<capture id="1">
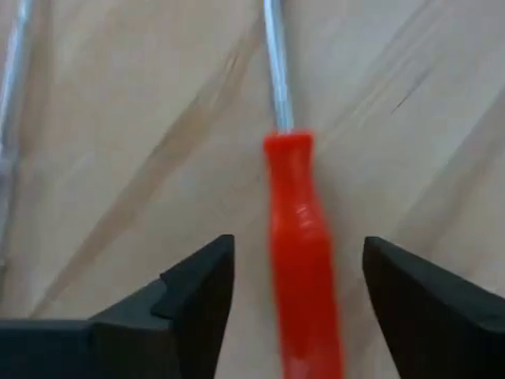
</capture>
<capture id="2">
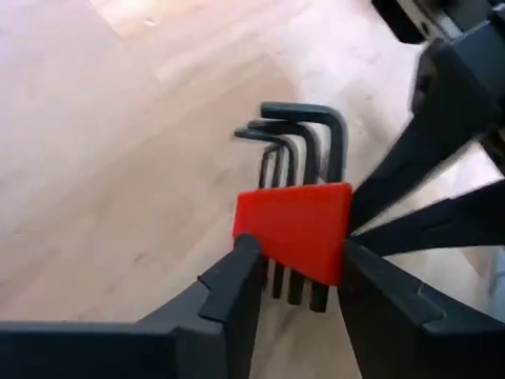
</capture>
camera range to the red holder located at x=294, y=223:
96 mm
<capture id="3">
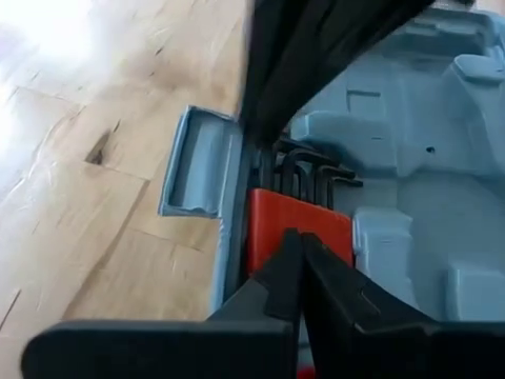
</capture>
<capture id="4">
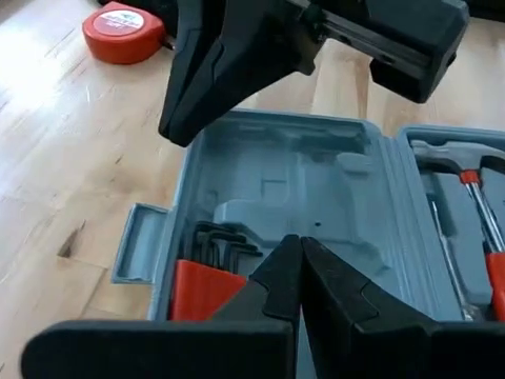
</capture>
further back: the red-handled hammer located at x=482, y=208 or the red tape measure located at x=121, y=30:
the red tape measure
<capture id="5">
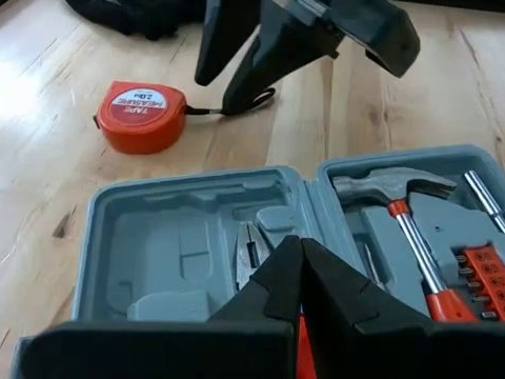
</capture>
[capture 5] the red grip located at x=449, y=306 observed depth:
163 mm
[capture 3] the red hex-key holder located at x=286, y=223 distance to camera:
114 mm
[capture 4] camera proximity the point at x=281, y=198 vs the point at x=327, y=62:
the point at x=281, y=198
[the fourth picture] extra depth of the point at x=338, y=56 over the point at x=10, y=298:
135 mm
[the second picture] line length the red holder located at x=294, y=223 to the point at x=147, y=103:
53 mm
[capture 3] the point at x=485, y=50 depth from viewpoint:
168 mm
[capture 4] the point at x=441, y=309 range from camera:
156 mm
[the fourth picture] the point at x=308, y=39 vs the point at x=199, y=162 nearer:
the point at x=308, y=39
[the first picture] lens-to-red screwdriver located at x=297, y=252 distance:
110 mm
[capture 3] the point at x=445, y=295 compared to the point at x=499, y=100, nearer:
the point at x=445, y=295
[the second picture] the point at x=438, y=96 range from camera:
100 mm
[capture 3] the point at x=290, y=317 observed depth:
60 mm
